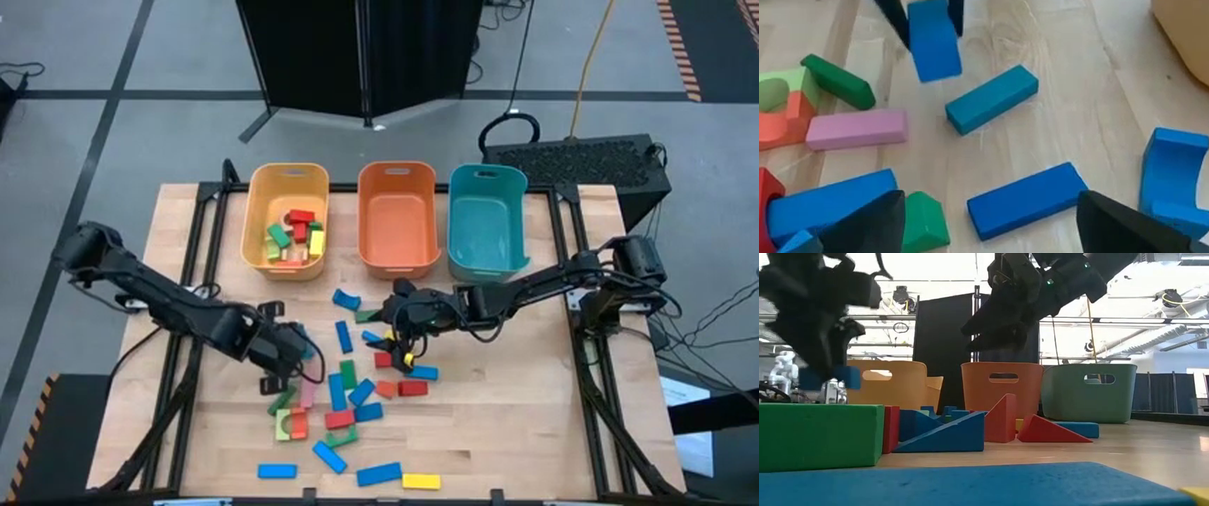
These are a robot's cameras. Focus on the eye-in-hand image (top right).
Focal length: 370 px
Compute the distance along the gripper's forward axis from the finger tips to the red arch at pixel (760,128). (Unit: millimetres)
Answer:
181 millimetres
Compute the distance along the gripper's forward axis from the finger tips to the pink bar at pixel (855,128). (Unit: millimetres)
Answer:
168 millimetres
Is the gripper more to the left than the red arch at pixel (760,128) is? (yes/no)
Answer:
No
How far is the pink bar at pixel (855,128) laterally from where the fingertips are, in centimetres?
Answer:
8.8 centimetres to the left
